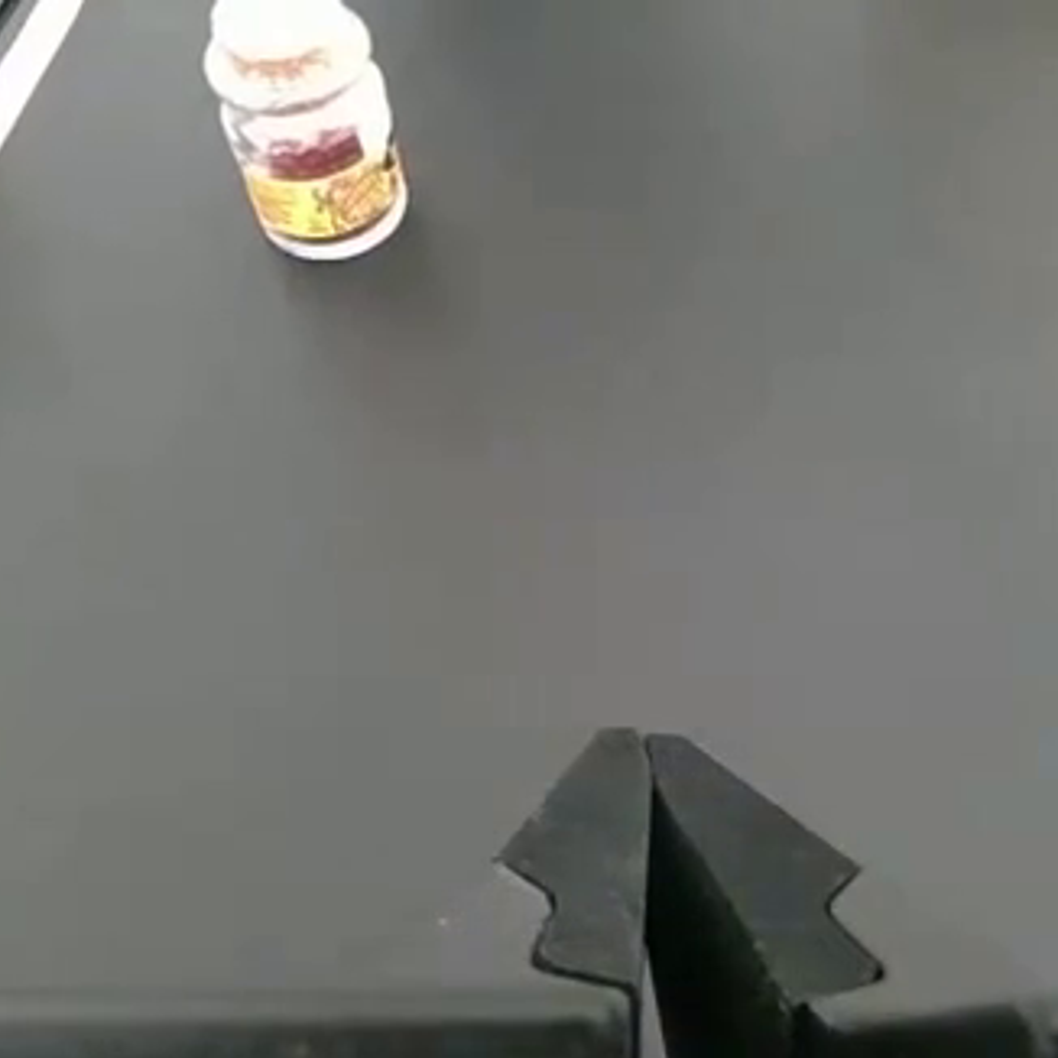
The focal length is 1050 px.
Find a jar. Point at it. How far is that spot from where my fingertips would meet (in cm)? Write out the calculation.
Where the fingertips would meet: pixel (652, 766), depth ~ 10.9 cm
Jar: pixel (296, 79), depth ~ 23.8 cm
Forward = object depth - fingertip depth = 23.8 - 10.9 = 12.9 cm
Right of the fingertips ~ -6.9 cm
Down from the fingertips ~ -13.5 cm
Distance = sqrt(forward**2 + right**2 + down**2) = sqrt(12.9**2 + (-6.9)**2 + (-13.5)**2) = 19.9 cm
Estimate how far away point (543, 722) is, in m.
0.220
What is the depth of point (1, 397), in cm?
26.9
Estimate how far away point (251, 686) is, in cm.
22.7
